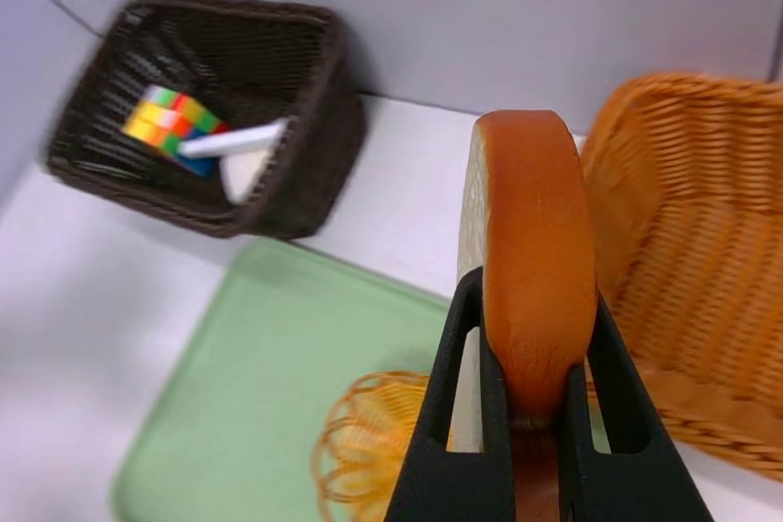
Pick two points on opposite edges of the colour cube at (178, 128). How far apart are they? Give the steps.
Real span ≈ 5.9 cm
Opposite edges: (163, 154), (195, 100)
Apparent span = sqrt((195 - 163)^2 + (154 - 100)^2) = 63 px
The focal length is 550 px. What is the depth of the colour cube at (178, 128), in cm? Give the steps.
Distance = focal length * real span / apparent span = 550 * 5.9 / 63 = 51.5 cm
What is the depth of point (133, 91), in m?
0.546
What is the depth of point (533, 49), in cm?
36.8
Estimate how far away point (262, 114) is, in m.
0.555
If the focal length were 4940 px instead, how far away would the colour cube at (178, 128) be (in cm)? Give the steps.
Distance = focal length * real span / apparent span = 4940 * 5.9 / 63 = 462.6 cm
